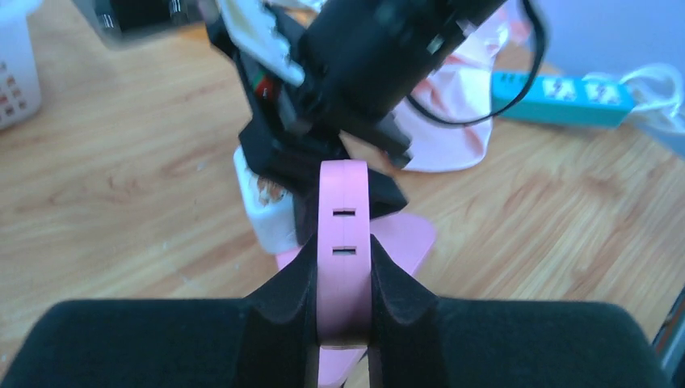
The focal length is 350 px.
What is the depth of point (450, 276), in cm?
29.4
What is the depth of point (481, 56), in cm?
41.7
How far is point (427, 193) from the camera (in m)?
0.342
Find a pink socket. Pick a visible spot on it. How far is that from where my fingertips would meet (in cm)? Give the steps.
Where the fingertips would meet: pixel (347, 241), depth ≈ 14.9 cm
Pink socket: pixel (343, 262), depth ≈ 10.4 cm
Forward = object depth − fingertip depth = 10.4 − 14.9 = -4.5 cm
Right of the fingertips ≈ -0.1 cm
Down from the fingertips ≈ 0.1 cm
Distance = √(forward² + right² + down²) = √((-4.5)² + (-0.1)² + 0.1²) = 4.5 cm
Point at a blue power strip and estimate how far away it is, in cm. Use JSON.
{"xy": [565, 100], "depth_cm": 40.2}
